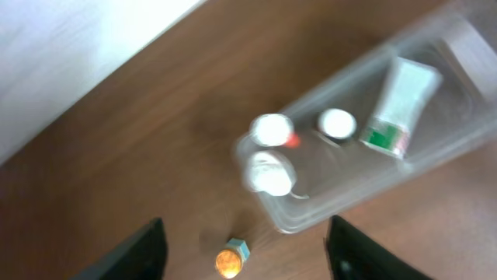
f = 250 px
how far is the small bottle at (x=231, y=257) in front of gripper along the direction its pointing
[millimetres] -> 187 mm
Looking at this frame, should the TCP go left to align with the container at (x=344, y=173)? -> no
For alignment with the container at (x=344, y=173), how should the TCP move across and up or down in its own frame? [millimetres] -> right: 145 mm, then down: 142 mm
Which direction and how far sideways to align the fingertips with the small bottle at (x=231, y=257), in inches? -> left: 1.0 in
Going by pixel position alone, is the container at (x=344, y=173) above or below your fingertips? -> above
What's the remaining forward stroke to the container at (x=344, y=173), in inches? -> 9.9 in
